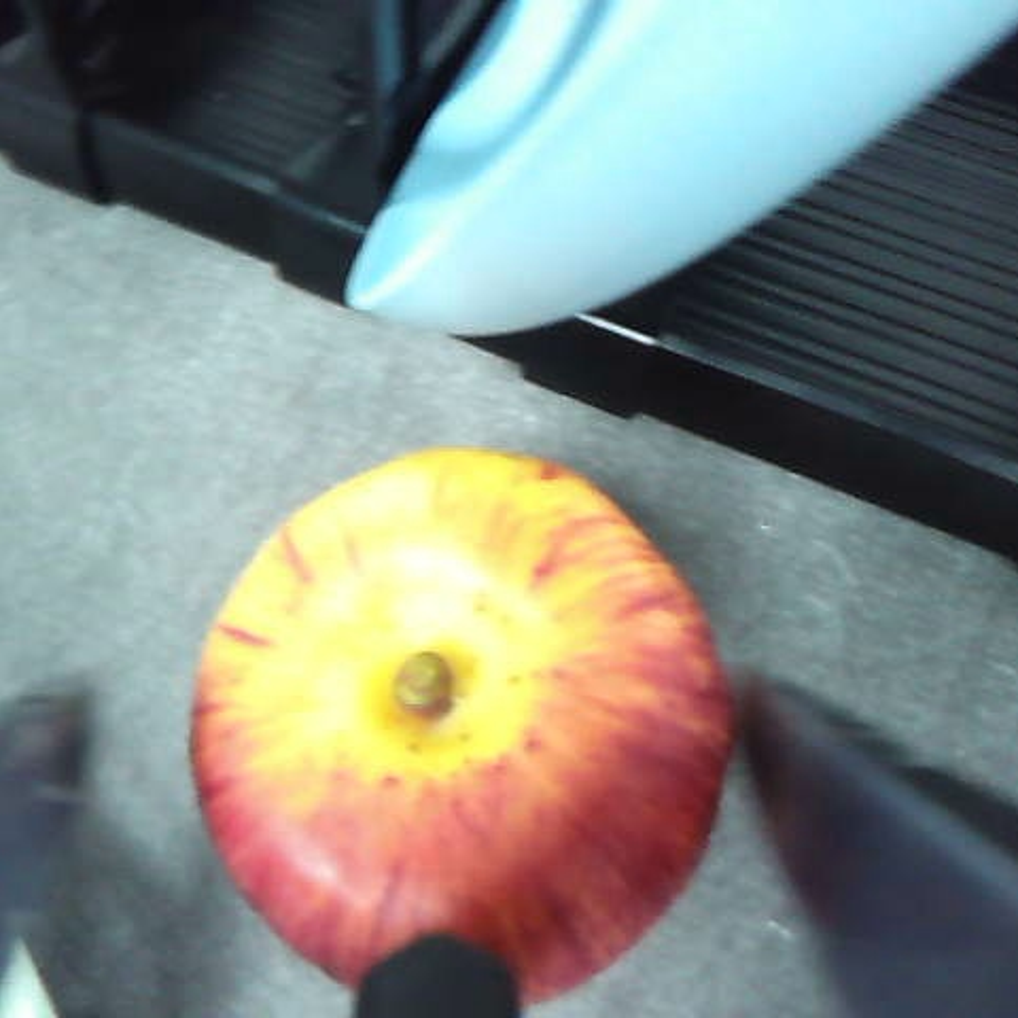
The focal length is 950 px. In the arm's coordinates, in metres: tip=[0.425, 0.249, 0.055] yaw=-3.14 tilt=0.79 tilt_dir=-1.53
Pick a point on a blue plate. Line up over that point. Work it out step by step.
Blue plate: at (660, 151)
Spot straight below the gripper: (421, 690)
Offset right in the image ≈ 0.021 m
Offset up in the image ≈ 0.025 m
Image right, in the arm's axes = (cos(yaw), sin(yaw)) = (cos(-3.14), sin(-3.14)) = (-1.000, -0.002)
Image up, in the arm's axes = (-sin(yaw), cos(yaw)) = (0.002, -1.000)
Move = offset right × image right + offset up × image up = 0.021 × (-1.000, -0.002) + 0.025 × (0.002, -1.000) = (-0.021, -0.025) m
Target = tip + move = (0.425, 0.249) + (-0.021, -0.025) = (0.404, 0.224) m
Distance to move = √((-0.021)² + (-0.025)²) = 0.033 m
Lined up before the move (within 0.02 m)? 0.033 ≥ 0.02, so no
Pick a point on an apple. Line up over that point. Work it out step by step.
Apple: at (459, 713)
Spot straight below the gripper: (421, 690)
Offset right in the image ≈ 0.005 m
Offset up in the image ≈ -0.008 m
Image right, in the arm's axes = (cos(yaw), sin(yaw)) = (cos(-3.14), sin(-3.14)) = (-1.000, -0.002)
Image up, in the arm's axes = (-sin(yaw), cos(yaw)) = (0.002, -1.000)
Move = offset right × image right + offset up × image up = 0.005 × (-1.000, -0.002) + (-0.008) × (0.002, -1.000) = (-0.005, 0.008) m
Target = tip + move = (0.425, 0.249) + (-0.005, 0.008) = (0.420, 0.257) m
Distance to move = √((-0.005)² + 0.008²) = 0.009 m
Lined up before the move (within 0.02 m)? 0.009 < 0.02, so yes
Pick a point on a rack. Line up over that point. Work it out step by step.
Rack: at (872, 340)
Spot straight below the gripper: (421, 690)
Offset right in the image ≈ 0.084 m
Offset up in the image ≈ 0.074 m
Image right, in the arm's axes = (cos(yaw), sin(yaw)) = (cos(-3.14), sin(-3.14)) = (-1.000, -0.002)
Image up, in the arm's axes = (-sin(yaw), cos(yaw)) = (0.002, -1.000)
Move = offset right × image right + offset up × image up = 0.084 × (-1.000, -0.002) + 0.074 × (0.002, -1.000) = (-0.084, -0.074) m
Target = tip + move = (0.425, 0.249) + (-0.084, -0.074) = (0.341, 0.175) m
Distance to move = √((-0.084)² + (-0.074)²) = 0.112 m
Lined up before the move (within 0.02 m)? 0.112 ≥ 0.02, so no
